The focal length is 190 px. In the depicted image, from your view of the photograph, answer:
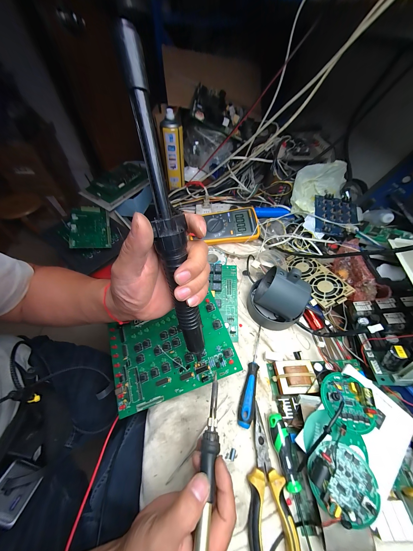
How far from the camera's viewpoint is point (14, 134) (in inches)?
39.89

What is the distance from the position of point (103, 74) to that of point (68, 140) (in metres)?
0.825

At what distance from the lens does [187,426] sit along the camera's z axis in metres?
0.283

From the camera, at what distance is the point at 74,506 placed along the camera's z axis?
28.2cm

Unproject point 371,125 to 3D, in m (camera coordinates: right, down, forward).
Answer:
(0.447, -0.404, 0.504)

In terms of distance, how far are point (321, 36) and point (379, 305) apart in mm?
519

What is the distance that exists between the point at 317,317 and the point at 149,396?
34.7 centimetres

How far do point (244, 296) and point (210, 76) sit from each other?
0.787 meters

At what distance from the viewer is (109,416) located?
0.398 metres

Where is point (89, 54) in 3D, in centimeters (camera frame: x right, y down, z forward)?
(-46.9, -88.5, 74.8)

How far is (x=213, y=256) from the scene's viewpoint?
44.8 centimetres

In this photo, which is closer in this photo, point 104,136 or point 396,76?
point 396,76

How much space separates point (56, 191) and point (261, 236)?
139.8 centimetres

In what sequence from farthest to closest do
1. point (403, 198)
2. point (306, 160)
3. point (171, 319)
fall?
point (306, 160) → point (403, 198) → point (171, 319)

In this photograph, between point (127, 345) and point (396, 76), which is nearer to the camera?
point (127, 345)

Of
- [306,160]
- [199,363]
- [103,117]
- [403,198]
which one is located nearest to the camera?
[199,363]

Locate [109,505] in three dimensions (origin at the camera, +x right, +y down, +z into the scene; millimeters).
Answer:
(-138, 324, 263)

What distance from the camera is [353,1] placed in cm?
29.8

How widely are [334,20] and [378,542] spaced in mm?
760

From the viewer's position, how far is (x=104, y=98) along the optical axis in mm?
994

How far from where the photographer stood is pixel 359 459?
0.227 metres

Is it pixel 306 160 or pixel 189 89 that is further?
pixel 189 89

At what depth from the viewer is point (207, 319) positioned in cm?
30.6
